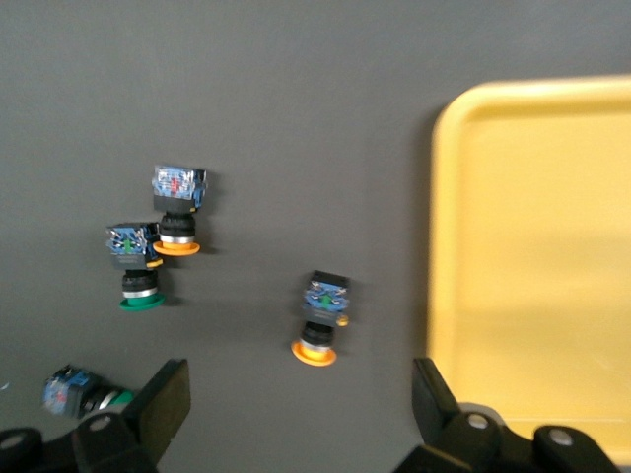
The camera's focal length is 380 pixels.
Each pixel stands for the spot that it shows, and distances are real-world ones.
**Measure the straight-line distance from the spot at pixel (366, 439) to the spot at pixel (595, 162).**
13.3 in.

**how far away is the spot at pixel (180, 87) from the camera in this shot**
12.8 in.

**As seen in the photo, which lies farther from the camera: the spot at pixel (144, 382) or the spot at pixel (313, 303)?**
The spot at pixel (144, 382).

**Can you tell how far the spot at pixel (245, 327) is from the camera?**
14.9 in.

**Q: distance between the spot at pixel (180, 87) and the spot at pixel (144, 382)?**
11.9 in.

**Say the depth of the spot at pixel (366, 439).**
15.7 in.

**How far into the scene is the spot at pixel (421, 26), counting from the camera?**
11.7 in.

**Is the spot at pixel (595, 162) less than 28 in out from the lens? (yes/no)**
Yes.

